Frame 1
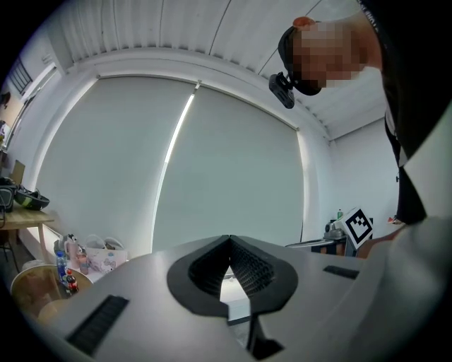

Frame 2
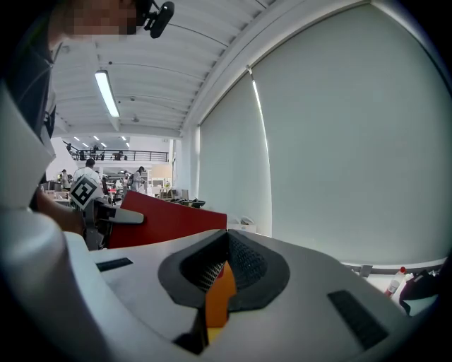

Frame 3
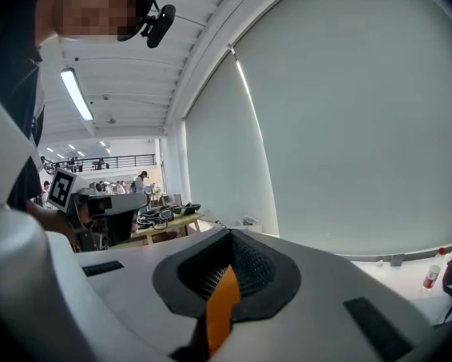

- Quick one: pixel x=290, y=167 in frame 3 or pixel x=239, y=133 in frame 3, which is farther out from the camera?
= pixel x=239, y=133 in frame 3
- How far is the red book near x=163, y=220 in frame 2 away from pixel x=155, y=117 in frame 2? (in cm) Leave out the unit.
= 317
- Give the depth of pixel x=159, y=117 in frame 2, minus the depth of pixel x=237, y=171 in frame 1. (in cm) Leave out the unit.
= 128
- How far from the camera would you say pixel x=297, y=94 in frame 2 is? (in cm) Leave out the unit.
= 64
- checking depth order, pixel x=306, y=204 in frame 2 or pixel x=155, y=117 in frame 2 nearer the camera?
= pixel x=306, y=204 in frame 2
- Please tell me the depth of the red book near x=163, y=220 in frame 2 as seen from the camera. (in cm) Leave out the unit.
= 23
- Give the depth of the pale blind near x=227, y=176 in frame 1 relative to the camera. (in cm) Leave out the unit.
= 97
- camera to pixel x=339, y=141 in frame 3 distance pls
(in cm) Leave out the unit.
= 47
